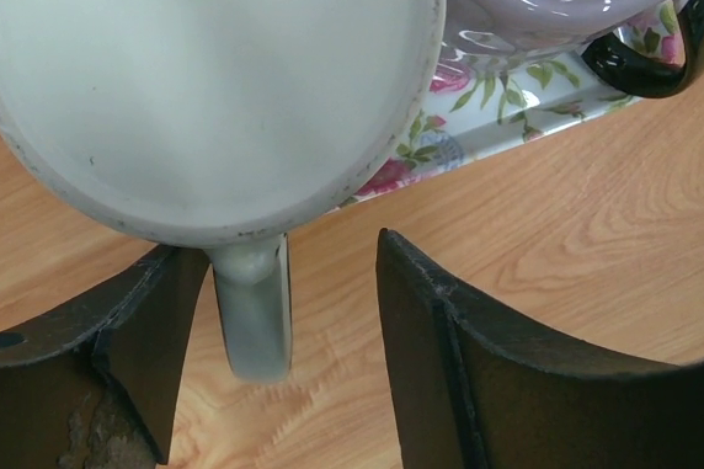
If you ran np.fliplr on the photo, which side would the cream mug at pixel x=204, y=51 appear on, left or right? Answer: Right.
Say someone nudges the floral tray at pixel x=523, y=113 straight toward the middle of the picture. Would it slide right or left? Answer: Left.
